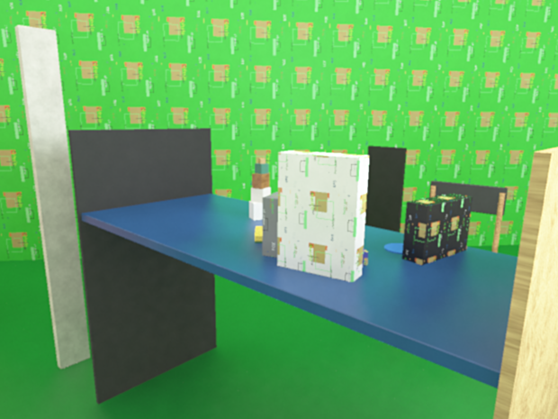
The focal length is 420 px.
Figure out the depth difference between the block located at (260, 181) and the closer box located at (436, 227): Approximately 16.7 inches.
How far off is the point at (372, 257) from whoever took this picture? Approximately 45.4 inches.
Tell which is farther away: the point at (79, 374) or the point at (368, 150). The point at (368, 150).
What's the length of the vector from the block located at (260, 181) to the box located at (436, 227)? Approximately 25.8 inches.
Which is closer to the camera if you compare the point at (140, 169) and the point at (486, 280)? The point at (486, 280).
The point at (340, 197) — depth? Approximately 37.5 inches.
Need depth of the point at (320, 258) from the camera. Approximately 39.6 inches.
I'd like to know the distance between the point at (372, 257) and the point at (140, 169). Approximately 43.1 inches.
